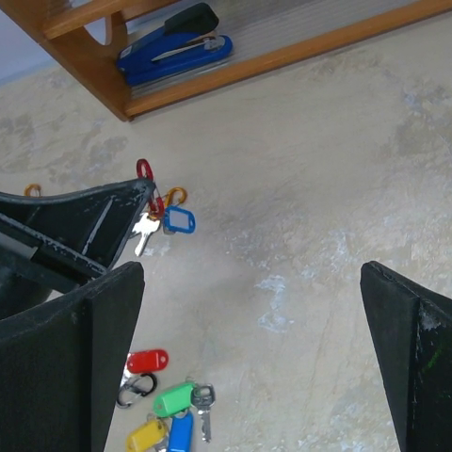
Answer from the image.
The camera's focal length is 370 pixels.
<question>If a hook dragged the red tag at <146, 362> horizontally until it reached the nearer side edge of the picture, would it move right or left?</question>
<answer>Left</answer>
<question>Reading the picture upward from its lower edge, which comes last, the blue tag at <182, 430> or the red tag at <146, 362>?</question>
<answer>The red tag</answer>
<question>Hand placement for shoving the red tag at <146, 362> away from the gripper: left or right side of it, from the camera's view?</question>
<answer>Right</answer>
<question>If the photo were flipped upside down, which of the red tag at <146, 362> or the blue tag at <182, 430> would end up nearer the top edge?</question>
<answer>The blue tag</answer>
